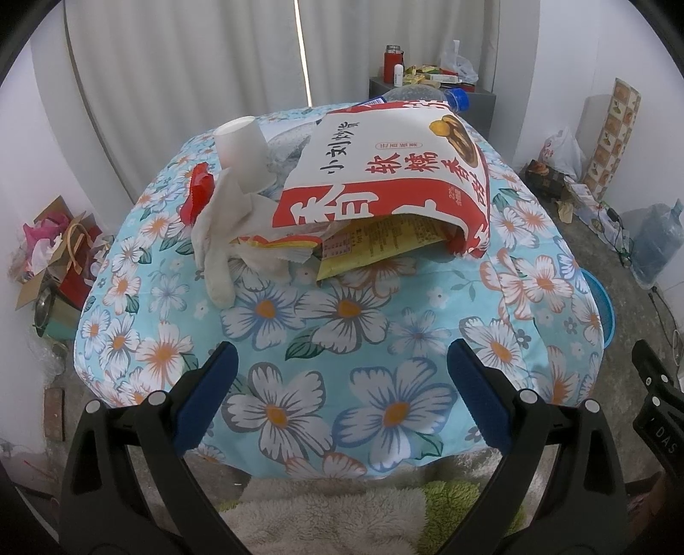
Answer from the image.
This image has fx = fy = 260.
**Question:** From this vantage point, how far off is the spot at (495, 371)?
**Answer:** 8.0 centimetres

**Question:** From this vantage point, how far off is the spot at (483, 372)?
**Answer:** 8.1 centimetres

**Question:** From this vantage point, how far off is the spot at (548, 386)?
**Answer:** 14.3 centimetres

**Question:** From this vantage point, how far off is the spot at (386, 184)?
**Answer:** 15.1 centimetres

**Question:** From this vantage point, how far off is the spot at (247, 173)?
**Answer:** 27.3 centimetres

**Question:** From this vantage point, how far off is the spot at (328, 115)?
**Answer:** 23.3 centimetres

